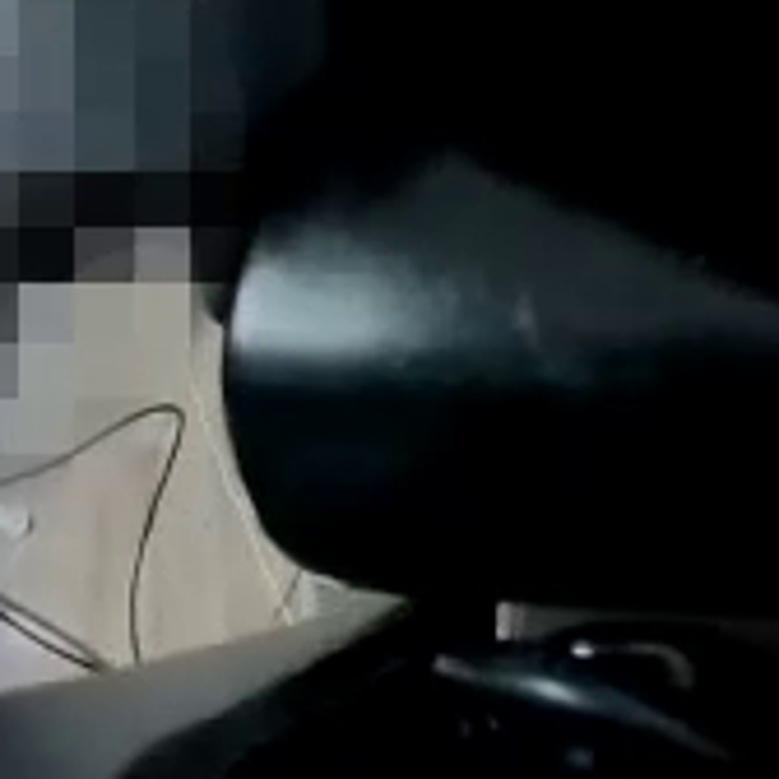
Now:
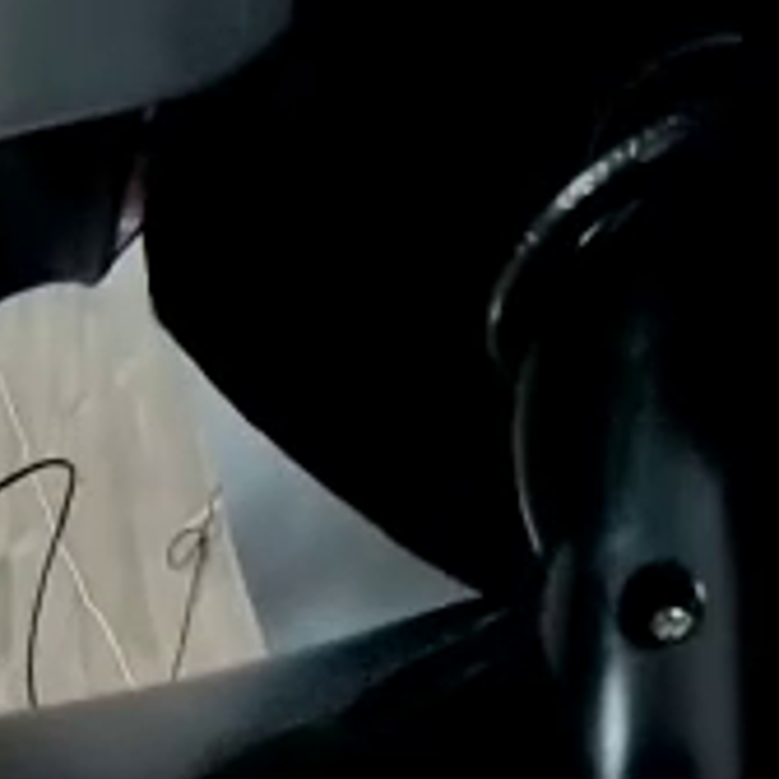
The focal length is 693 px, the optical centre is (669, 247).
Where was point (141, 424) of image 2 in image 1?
hidden
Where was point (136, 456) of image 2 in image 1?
hidden
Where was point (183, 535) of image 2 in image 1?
hidden
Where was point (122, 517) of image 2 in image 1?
hidden
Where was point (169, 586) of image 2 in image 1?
hidden
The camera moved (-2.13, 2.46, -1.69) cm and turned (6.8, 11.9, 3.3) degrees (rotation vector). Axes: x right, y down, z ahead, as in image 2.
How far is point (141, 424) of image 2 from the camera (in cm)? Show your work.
Match in image 1: hidden, so can't triangulate
Depth ≈ 134.8 cm
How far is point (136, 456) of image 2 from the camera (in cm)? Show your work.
Match in image 1: hidden, so can't triangulate
Depth ≈ 129.4 cm
